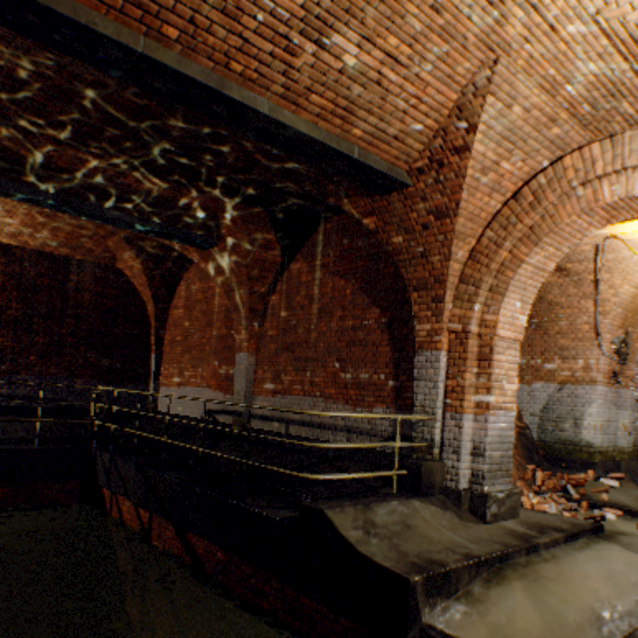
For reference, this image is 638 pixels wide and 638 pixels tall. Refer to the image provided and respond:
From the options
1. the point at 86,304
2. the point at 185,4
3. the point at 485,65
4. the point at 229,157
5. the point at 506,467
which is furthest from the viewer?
the point at 86,304

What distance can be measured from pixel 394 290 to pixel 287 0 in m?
4.68

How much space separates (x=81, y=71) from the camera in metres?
5.76

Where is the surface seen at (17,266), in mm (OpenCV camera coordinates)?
(-7044, -1156, 12988)

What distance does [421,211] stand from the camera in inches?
283

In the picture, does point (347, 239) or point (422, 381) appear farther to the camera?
point (347, 239)

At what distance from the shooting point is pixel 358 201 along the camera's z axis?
7.78 m

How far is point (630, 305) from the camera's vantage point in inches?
421

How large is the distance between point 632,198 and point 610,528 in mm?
4863

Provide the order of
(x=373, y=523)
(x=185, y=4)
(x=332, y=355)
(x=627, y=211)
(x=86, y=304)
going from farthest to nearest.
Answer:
1. (x=86, y=304)
2. (x=332, y=355)
3. (x=627, y=211)
4. (x=373, y=523)
5. (x=185, y=4)

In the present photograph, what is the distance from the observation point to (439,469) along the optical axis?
6976 millimetres

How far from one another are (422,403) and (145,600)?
19.3 ft

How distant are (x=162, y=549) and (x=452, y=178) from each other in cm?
721

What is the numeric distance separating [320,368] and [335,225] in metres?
2.63

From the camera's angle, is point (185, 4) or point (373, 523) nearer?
point (185, 4)

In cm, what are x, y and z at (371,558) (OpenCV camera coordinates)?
(52, 236, 494)

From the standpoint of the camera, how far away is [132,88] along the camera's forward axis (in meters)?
5.89

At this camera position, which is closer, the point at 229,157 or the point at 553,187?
the point at 553,187

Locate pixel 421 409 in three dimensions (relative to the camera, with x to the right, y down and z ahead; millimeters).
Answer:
(1484, 1328, 7433)

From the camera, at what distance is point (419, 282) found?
763 centimetres

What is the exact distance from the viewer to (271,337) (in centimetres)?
1092

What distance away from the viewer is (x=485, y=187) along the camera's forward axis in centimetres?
671

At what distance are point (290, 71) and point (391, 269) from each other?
12.9 ft
